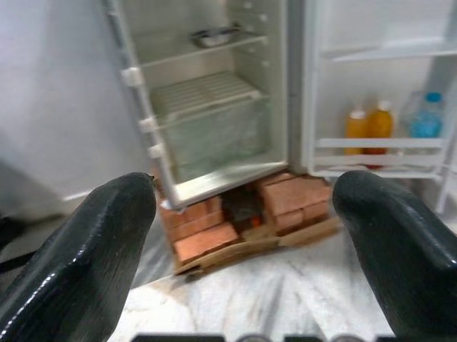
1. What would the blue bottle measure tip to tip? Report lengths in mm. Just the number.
110
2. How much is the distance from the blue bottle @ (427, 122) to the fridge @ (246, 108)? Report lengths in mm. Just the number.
504
